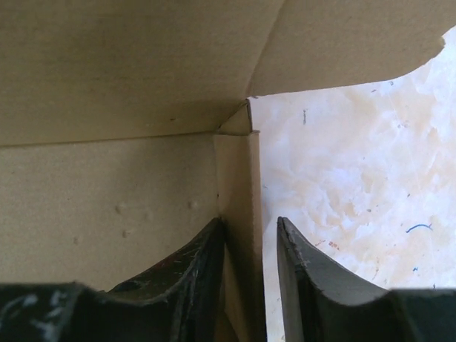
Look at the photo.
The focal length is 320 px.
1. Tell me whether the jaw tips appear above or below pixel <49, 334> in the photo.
Above
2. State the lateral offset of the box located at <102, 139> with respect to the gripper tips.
Left by 59mm
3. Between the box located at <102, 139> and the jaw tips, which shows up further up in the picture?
The box located at <102, 139>
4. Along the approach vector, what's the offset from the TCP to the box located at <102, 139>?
14mm
